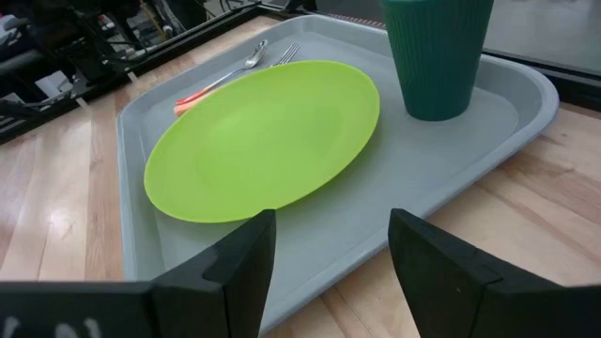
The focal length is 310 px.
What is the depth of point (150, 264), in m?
0.24
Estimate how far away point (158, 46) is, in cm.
72.2
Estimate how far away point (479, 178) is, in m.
0.20
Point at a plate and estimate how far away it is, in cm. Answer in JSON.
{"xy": [268, 136], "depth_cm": 33.5}
